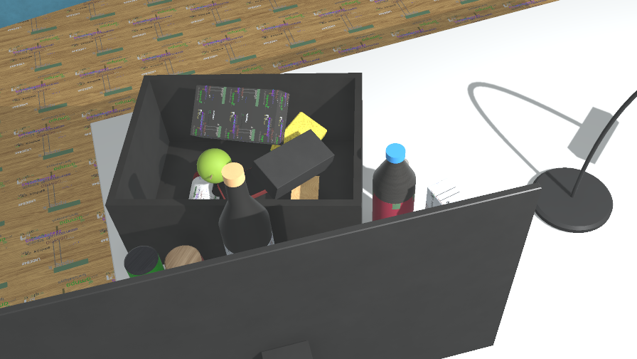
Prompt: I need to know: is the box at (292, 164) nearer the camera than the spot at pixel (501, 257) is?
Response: no

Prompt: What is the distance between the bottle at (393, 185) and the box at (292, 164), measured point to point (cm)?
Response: 17.0 cm

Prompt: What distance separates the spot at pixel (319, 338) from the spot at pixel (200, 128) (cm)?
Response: 53.1 cm

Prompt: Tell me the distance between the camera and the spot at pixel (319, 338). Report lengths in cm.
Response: 80.6 cm

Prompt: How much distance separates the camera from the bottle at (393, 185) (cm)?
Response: 107.9 cm

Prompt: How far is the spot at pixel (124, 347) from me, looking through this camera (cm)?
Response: 71.5 cm

